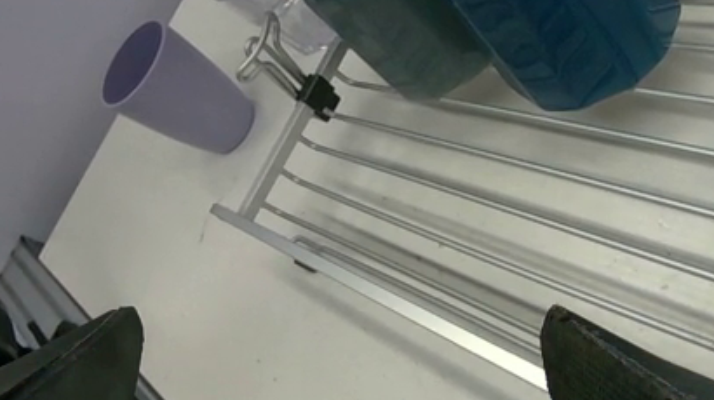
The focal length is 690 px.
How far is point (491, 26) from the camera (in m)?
0.280
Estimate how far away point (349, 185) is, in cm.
46.8
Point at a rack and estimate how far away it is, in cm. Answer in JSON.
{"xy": [699, 213], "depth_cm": 31.0}
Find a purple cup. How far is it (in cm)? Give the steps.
Location: (164, 84)
Edge pixels: (115, 55), (252, 124)
Span in the image = sqrt((252 - 115)^2 + (124 - 55)^2) = 153 px
Actual span ≈ 12.1 cm
Depth = focal length * actual span / span in the image = 690 * 12.1 / 153 = 54.6 cm
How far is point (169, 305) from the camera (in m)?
0.546
